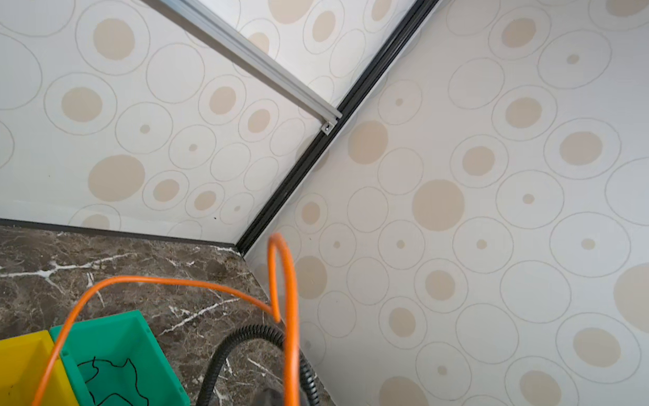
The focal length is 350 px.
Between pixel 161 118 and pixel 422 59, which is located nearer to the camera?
pixel 161 118

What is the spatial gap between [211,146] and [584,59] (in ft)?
2.35

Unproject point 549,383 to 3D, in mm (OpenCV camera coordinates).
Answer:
(383, 294, 663)

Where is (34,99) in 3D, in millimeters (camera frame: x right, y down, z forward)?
(-428, -143, 467)

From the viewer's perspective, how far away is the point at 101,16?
46.2cm

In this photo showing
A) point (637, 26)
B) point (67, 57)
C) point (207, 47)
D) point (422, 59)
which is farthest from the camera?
point (422, 59)

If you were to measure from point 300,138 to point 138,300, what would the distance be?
1.714 feet

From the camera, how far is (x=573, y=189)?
0.69 m

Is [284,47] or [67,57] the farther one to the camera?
[284,47]

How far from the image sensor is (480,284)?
28.90 inches

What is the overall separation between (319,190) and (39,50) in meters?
0.65

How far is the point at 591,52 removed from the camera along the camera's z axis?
2.313ft

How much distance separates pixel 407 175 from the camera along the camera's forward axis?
83.3 centimetres

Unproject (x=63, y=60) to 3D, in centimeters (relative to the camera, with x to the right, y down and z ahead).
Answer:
(-37.7, -19.2, 46.3)

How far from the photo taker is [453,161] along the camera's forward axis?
791mm

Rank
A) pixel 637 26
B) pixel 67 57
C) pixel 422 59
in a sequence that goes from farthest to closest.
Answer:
pixel 422 59, pixel 637 26, pixel 67 57

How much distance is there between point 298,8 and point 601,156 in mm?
584

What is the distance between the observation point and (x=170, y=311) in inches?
24.10

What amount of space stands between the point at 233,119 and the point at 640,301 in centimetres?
76.1

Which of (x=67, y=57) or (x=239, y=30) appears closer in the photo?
(x=67, y=57)

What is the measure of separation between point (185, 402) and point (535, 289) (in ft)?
2.03

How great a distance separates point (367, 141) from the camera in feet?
2.94

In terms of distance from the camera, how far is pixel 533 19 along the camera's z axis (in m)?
0.76
